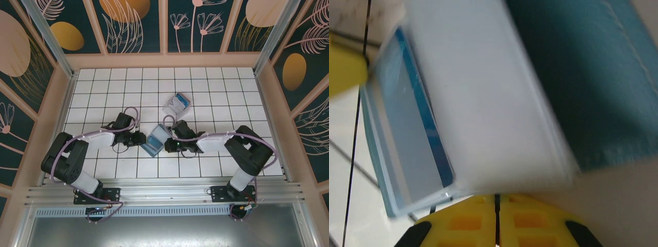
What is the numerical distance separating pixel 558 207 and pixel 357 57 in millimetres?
131

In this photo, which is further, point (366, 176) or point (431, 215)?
point (366, 176)

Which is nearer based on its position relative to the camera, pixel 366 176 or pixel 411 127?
pixel 411 127

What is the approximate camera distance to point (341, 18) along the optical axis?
0.544 ft

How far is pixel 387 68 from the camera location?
0.109m

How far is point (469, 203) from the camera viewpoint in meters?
0.075

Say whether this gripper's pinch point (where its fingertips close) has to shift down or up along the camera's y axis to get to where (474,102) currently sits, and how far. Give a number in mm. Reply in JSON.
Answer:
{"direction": "up", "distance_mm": 43}

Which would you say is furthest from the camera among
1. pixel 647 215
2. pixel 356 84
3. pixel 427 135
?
pixel 356 84

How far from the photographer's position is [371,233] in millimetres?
164

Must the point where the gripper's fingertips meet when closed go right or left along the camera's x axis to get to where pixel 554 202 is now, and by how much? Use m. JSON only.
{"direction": "right", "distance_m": 0.023}

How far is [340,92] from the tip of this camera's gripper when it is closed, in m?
0.104

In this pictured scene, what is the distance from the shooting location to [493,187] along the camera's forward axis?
7.5cm

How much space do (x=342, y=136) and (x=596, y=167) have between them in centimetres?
20.3

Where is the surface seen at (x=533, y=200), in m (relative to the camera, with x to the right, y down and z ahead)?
(0.015, 0.028, 0.077)

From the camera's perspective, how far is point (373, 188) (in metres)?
0.157

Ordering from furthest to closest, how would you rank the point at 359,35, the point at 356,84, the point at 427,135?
the point at 359,35, the point at 356,84, the point at 427,135

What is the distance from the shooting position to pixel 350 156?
175 millimetres

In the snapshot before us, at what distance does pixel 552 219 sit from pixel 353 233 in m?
0.199

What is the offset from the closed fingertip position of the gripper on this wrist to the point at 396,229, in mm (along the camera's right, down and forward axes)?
(-71, 40, 51)

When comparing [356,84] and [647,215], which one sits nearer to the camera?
[647,215]

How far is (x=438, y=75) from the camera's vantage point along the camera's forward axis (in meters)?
0.083

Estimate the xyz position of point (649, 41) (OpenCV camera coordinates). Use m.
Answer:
(0.048, -0.026, 0.062)

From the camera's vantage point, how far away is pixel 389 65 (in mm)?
108

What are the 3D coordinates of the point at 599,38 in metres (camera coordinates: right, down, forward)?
(0.036, -0.029, 0.068)

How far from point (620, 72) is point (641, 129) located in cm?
1.9
